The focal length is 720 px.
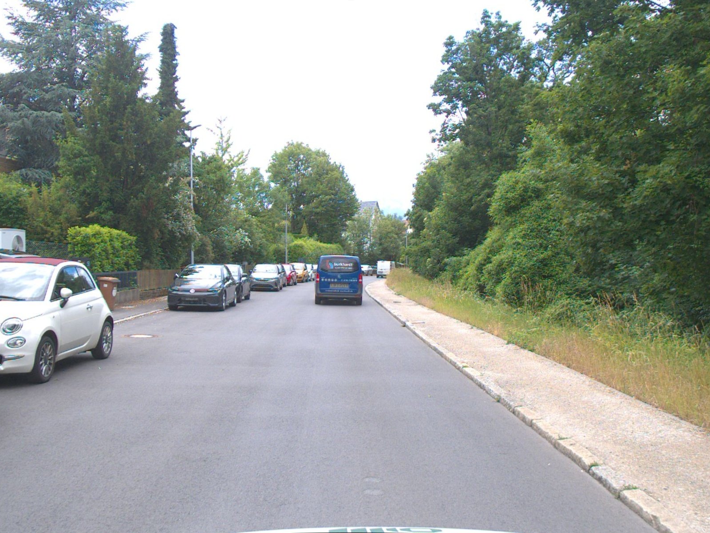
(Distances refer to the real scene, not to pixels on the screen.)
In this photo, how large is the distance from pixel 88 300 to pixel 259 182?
2073 inches

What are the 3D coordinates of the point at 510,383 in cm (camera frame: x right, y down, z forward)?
(200, 144, 925)

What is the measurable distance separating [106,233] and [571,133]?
13.9 m

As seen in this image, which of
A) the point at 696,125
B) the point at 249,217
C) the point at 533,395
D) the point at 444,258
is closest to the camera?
the point at 533,395

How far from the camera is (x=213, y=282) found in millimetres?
23009

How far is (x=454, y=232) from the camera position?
129 feet

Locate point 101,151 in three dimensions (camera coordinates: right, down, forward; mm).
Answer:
(-9061, -3905, 25524)

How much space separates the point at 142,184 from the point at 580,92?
668 inches

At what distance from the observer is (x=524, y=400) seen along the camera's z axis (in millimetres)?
8190

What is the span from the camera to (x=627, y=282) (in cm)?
2412

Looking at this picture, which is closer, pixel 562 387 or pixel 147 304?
pixel 562 387

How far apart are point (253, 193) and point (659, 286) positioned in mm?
47740

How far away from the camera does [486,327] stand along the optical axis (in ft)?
53.5

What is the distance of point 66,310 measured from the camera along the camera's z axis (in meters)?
9.51

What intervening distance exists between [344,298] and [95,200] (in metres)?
9.65

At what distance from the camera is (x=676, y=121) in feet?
41.8

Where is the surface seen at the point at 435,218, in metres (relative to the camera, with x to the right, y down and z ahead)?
(4.68, -2.69, 41.94)

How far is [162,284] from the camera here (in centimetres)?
2876

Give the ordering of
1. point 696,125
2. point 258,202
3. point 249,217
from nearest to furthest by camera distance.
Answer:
point 696,125, point 249,217, point 258,202

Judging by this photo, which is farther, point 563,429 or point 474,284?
point 474,284

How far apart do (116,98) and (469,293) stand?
550 inches

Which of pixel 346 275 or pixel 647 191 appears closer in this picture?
pixel 647 191

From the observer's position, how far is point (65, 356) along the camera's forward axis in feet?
31.5
